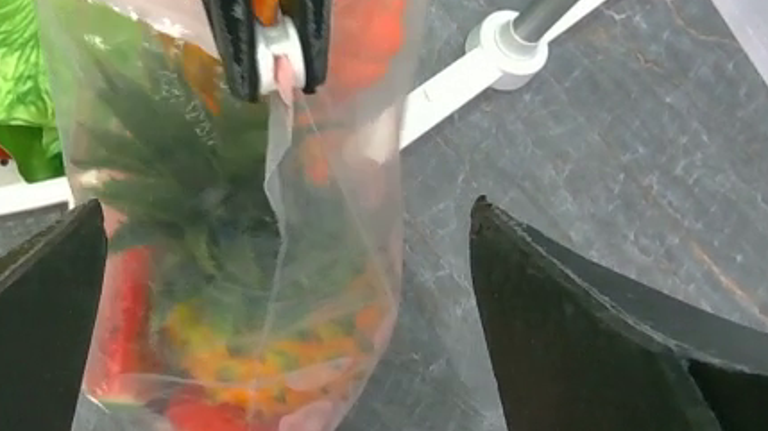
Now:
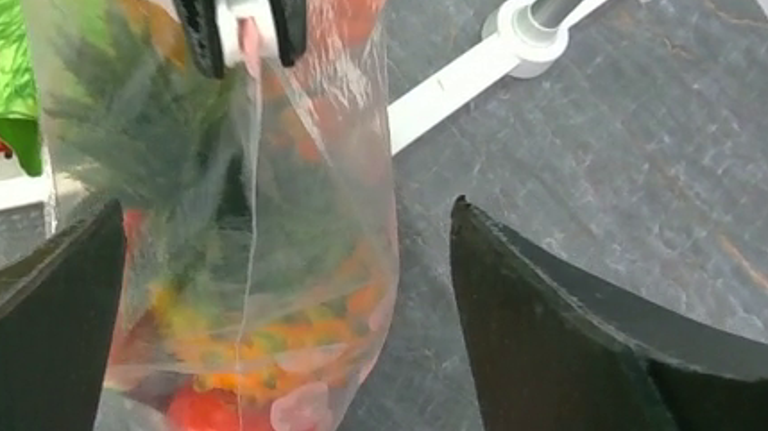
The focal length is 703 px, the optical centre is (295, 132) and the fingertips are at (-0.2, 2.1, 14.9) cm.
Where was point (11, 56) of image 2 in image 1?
[13, 64]
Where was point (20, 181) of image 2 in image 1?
[17, 188]
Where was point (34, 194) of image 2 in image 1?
[30, 200]
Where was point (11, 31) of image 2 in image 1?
[13, 39]
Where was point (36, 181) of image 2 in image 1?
[33, 188]
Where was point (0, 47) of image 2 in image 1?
[3, 55]
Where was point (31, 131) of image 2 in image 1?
[31, 138]
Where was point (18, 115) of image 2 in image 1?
[20, 121]
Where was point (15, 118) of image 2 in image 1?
[16, 125]
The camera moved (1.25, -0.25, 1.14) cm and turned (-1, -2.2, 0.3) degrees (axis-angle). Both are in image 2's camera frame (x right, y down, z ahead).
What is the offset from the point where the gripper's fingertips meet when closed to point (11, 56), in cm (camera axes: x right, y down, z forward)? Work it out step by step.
In image 1: (13, 64)
Lens distortion: small
Corrected for the turn = (13, 64) rotated by (1, 2.2, -0.3) degrees = (43, 54)
Parallax in x = 43 - 11 = 32 px
Pixels from centre = 43 - 295 = -252 px
Depth = (focal length * move right - pixels from centre * move ahead) / parallax = (703 * 1.25 - (-252) * 1.14) / 32 = (878.75 - (-287.28)) / 32 = 1166.03 / 32 = 36.4 cm
Right of the camera = (x - centre x) * depth / focal length = (11 - 295) * 36.4 / 703 = -14.7 cm
Down from the camera = (y - centre y) * depth / focal length = (56 - 132) * 36.4 / 703 = -3.9 cm
From the fingertips = (right, down, depth) - fingertips = (-14.7, -3.9, 36.4) - (-0.2, 2.1, 14.9) = (-14.5, -6.0, 21.5) cm
Between the fingers? no
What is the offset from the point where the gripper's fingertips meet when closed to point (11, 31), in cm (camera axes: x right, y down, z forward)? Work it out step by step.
In image 1: (13, 39)
Lens distortion: small
Corrected for the turn = (13, 39) rotated by (1, 2.2, -0.3) degrees = (43, 29)
Parallax in x = 43 - 11 = 32 px
Pixels from centre = 43 - 295 = -252 px
Depth = (focal length * move right - pixels from centre * move ahead) / parallax = (703 * 1.25 - (-252) * 1.14) / 32 = (878.75 - (-287.28)) / 32 = 1166.03 / 32 = 36.4 cm
Right of the camera = (x - centre x) * depth / focal length = (11 - 295) * 36.4 / 703 = -14.7 cm
Down from the camera = (y - centre y) * depth / focal length = (31 - 132) * 36.4 / 703 = -5.2 cm
From the fingertips = (right, down, depth) - fingertips = (-14.7, -5.2, 36.4) - (-0.2, 2.1, 14.9) = (-14.5, -7.3, 21.5) cm
Between the fingers? no
